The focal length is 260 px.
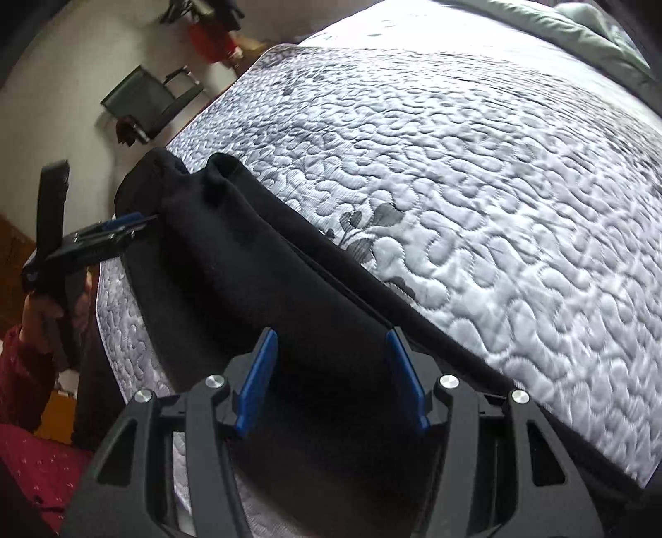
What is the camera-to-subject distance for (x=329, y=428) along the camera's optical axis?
132 millimetres

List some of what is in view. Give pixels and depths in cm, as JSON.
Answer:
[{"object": "pants", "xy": [265, 265], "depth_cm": 18.3}]

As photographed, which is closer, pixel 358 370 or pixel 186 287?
pixel 358 370

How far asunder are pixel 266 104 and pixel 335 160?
0.253 m

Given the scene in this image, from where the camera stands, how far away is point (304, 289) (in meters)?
0.166

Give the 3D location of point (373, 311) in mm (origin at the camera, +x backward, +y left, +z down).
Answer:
(-157, -25, 25)

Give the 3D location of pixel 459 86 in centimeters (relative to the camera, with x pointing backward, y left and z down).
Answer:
(-24.6, -17.1, -25.3)

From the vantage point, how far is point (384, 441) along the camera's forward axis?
12.0cm

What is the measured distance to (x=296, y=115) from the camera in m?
0.309

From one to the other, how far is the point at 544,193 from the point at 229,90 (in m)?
0.740

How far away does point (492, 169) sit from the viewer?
174 mm

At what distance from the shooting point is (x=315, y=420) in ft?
0.448

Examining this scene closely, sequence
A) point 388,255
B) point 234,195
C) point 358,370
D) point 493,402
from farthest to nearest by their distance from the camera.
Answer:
point 234,195, point 388,255, point 358,370, point 493,402

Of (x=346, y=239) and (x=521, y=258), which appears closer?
(x=521, y=258)

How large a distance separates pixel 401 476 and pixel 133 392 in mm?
285

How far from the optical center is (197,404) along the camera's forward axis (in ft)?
0.205

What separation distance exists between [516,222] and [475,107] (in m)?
0.170

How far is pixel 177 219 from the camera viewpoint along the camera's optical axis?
22.4cm
